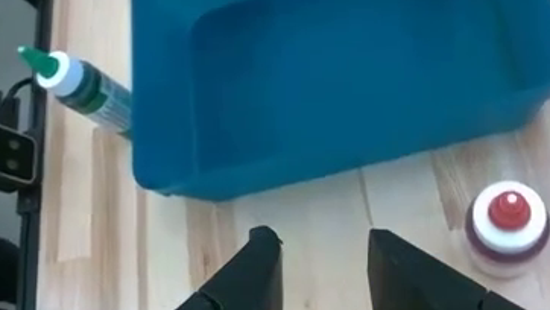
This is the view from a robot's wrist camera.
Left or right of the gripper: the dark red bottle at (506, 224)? Right for the dark red bottle at (506, 224).
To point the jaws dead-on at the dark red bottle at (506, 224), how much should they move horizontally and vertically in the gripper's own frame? You'd move 0.078 meters right and 0.034 meters down.
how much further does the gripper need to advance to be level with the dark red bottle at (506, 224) That'd be 0.074 meters.
